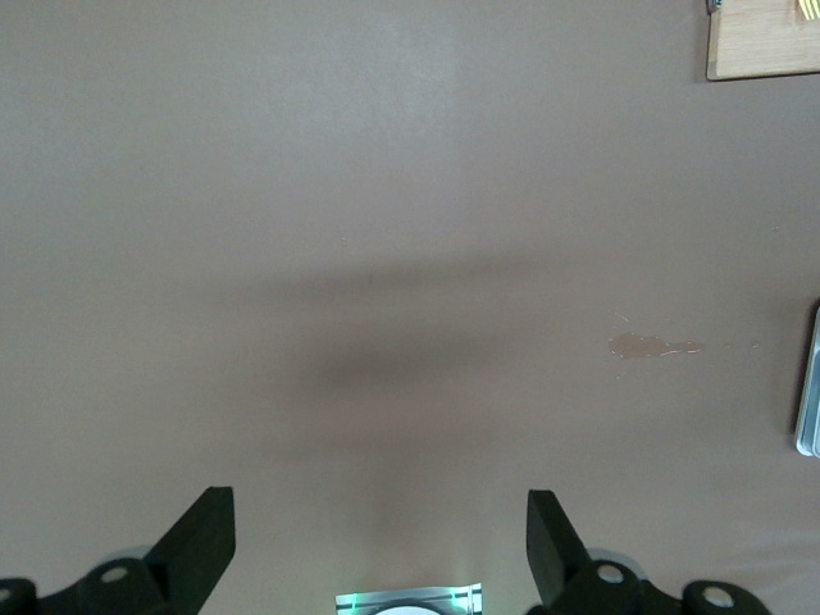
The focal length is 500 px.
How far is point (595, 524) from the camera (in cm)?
64.9
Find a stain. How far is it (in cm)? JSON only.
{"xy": [631, 345], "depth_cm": 57.4}
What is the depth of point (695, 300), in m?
0.56
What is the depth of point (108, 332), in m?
0.54
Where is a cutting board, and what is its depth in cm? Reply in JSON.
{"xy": [759, 37], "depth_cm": 48.0}
